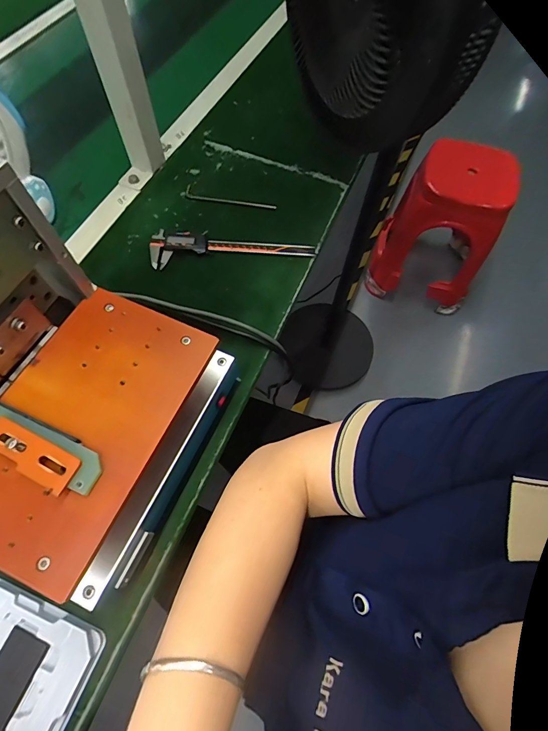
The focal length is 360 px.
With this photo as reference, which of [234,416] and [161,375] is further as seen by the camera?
[234,416]

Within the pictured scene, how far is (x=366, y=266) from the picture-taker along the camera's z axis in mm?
1385

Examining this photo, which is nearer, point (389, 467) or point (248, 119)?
point (389, 467)

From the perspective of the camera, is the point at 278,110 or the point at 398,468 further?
the point at 278,110

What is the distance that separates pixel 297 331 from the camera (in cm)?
130.5

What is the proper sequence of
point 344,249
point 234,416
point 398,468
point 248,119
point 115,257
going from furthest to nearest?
point 344,249 → point 248,119 → point 115,257 → point 234,416 → point 398,468

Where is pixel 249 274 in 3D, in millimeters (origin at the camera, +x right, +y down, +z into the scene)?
(-34, -127, 506)

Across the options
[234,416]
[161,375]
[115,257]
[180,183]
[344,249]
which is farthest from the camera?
[344,249]

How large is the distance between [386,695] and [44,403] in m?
0.307

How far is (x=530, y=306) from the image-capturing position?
4.544ft

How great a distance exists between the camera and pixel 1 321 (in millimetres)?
291

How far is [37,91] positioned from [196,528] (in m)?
0.882

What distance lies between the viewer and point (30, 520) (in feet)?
0.890

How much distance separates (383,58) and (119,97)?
0.340 m

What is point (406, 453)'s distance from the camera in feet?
0.817

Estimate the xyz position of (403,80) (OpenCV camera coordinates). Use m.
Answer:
(0.155, -0.340, 0.433)

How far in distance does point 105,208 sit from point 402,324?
1.105 meters

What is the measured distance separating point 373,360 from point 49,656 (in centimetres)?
126.6

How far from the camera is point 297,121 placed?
66.3cm

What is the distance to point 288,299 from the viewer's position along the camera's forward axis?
492mm

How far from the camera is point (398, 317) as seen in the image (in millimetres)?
1356

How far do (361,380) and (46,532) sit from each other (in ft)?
3.899

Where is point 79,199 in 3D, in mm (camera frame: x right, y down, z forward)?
(-300, -256, 556)
